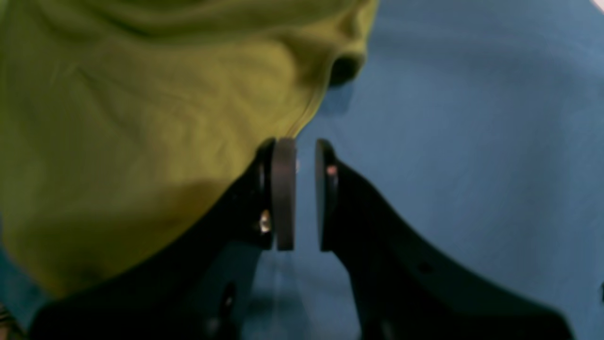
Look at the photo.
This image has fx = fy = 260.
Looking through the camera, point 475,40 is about 8 in away.
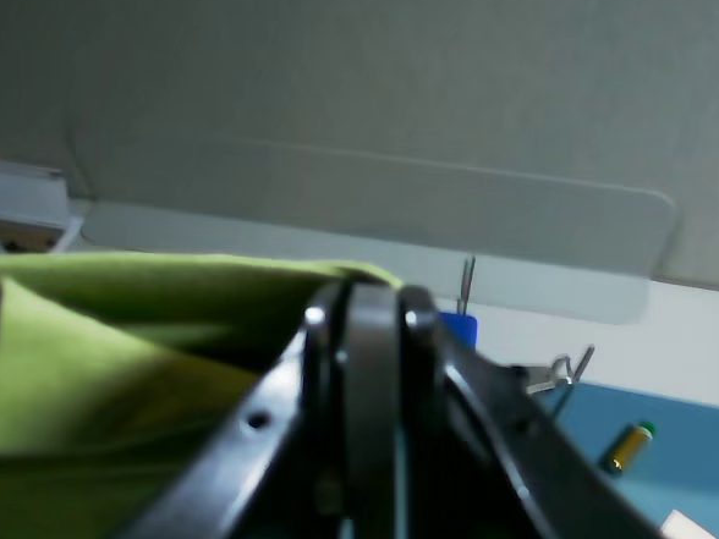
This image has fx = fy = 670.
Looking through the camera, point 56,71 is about 23 in away.
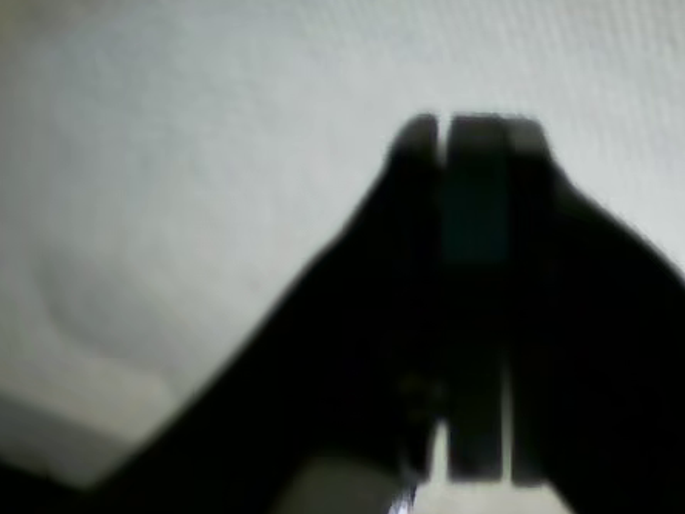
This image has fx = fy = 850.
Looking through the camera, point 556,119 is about 31 in away.
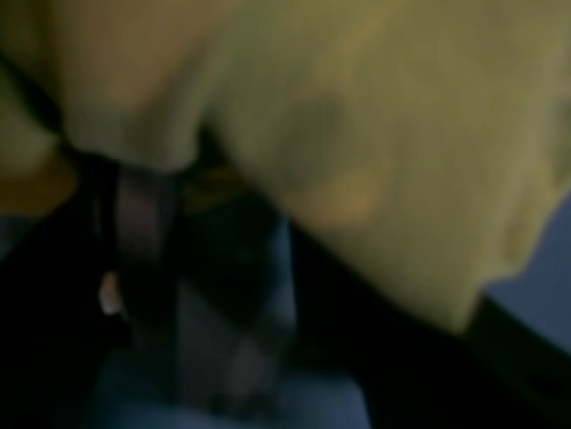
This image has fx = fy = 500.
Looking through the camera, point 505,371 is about 2 in away.
